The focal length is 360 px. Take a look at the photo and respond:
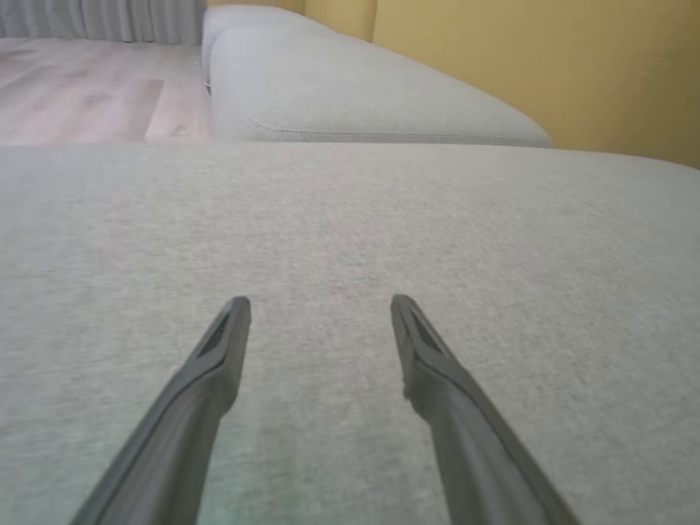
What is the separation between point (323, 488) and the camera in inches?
3.68

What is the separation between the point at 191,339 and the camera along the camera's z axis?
0.397ft

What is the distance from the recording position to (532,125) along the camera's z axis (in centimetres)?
65.3

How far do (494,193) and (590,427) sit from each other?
0.170 metres

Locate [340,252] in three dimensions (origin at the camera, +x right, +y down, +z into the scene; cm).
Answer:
(-0.5, -0.5, 17.3)

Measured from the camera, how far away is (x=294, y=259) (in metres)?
0.164

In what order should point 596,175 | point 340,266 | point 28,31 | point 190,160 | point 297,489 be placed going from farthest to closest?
point 28,31 > point 596,175 > point 190,160 > point 340,266 > point 297,489

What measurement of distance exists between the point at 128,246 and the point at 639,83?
75.8cm

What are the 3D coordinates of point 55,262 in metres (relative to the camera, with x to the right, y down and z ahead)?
(-0.126, 0.000, 0.140)

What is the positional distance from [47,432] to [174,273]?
2.82 inches

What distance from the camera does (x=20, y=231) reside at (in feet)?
0.504

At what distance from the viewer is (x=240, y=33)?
1.048 meters

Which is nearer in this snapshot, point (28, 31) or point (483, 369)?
point (483, 369)

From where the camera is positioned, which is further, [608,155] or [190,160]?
[608,155]

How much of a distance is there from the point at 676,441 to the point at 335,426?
0.120 meters

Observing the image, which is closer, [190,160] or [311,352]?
[311,352]

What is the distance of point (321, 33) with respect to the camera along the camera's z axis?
44.86 inches

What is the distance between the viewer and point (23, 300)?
122mm

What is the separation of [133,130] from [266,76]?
94.6 centimetres

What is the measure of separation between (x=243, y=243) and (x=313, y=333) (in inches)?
2.52

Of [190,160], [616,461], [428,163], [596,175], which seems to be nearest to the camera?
[616,461]

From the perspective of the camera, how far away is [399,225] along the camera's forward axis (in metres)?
0.201

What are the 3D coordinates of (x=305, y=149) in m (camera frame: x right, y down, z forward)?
(-0.036, -0.092, 0.293)
